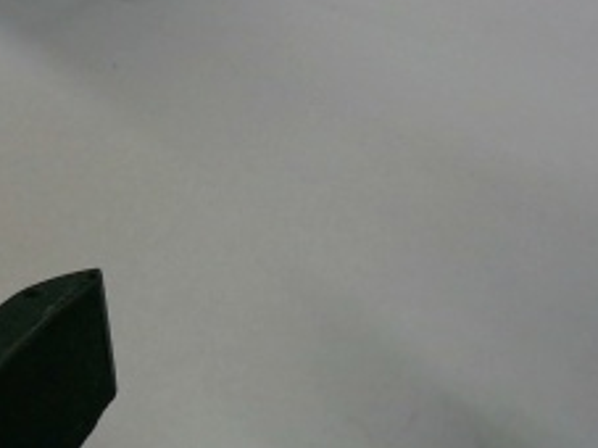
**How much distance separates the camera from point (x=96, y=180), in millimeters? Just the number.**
235

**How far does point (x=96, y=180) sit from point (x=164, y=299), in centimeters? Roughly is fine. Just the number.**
7

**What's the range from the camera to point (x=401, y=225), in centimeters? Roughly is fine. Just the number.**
19

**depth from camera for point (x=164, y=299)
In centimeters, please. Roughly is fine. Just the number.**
19

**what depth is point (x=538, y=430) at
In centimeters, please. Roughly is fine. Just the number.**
14

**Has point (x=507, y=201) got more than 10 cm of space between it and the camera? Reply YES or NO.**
YES.

